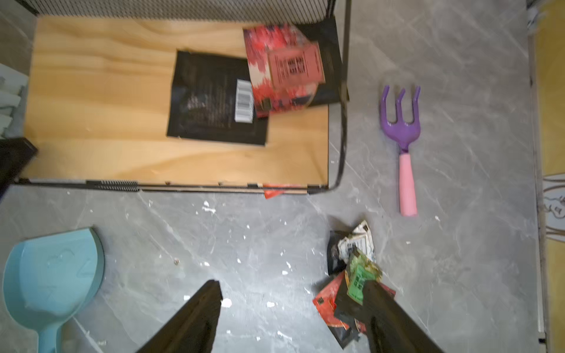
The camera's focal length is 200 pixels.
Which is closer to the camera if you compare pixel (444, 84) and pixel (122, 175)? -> Pixel (122, 175)
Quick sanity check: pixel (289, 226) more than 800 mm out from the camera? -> No
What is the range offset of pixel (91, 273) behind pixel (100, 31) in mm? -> 137 mm
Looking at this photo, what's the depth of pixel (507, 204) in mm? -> 359 mm
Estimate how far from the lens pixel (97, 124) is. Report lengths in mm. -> 188 mm
